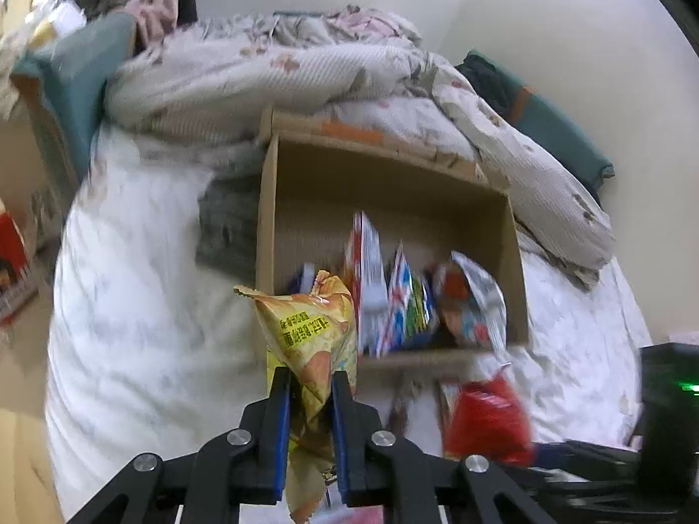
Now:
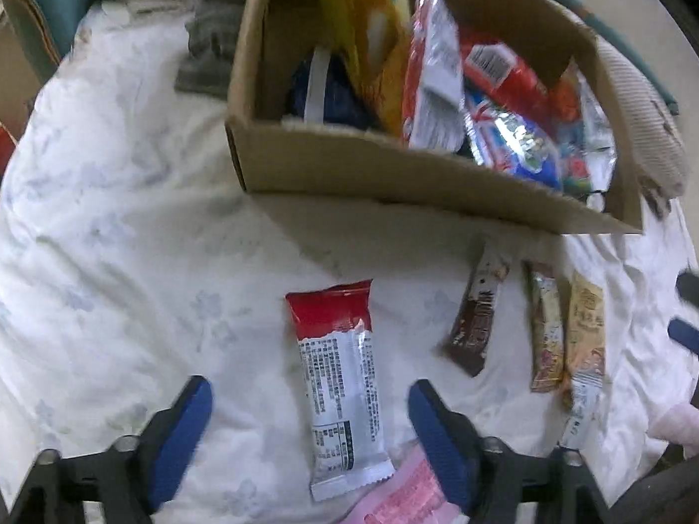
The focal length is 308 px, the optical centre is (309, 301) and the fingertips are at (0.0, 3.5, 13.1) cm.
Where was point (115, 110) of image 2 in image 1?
[151, 273]
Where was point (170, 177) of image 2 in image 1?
[206, 341]
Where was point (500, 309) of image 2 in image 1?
[414, 415]
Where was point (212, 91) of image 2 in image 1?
[223, 268]
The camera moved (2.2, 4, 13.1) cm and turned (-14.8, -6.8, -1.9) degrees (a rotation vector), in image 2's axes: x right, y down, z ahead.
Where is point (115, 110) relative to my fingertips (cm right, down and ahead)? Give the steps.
In image 1: (151, 273)
Lens distortion: too large to triangulate
Depth by eye: about 17.6 cm
Right of the camera: about -15.7 cm
Down from the camera: about -15.5 cm
From the fingertips = (right, down, depth) - fingertips = (-15.7, -15.5, 17.6) - (0.0, 3.5, 13.1) = (-15.7, -19.0, 4.5) cm
If I closed now, would that point be between the fingertips? no
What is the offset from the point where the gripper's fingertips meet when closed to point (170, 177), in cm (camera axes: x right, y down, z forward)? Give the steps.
In image 1: (206, 341)
Lens distortion: too large to triangulate
Depth by eye: about 16.7 cm
Right of the camera: about -8.7 cm
Down from the camera: about -7.7 cm
From the fingertips = (right, down, depth) - fingertips = (-8.7, -7.7, 16.7) - (0.0, 3.5, 13.1) = (-8.7, -11.2, 3.6) cm
If I closed now, would that point be between the fingertips? no
